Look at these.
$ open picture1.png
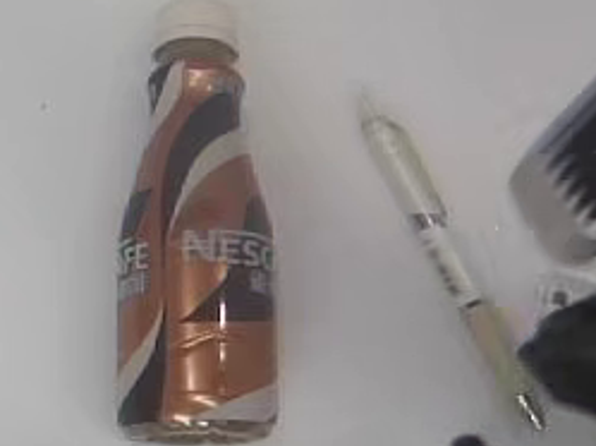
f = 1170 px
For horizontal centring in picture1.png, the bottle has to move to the right.
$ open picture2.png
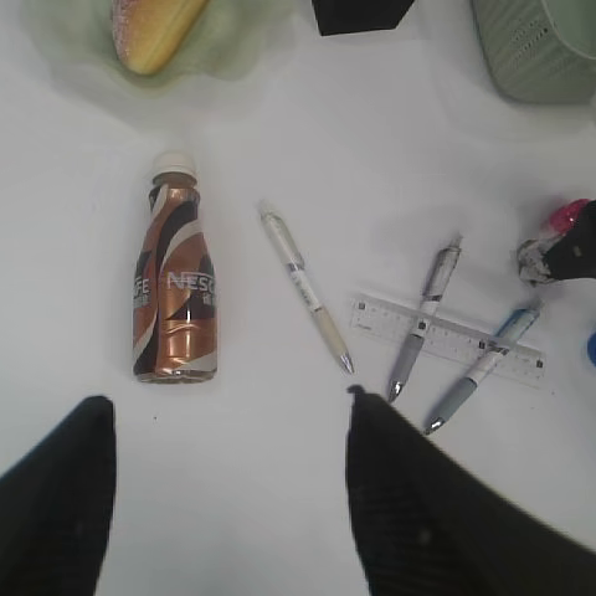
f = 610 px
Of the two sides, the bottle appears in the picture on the left.
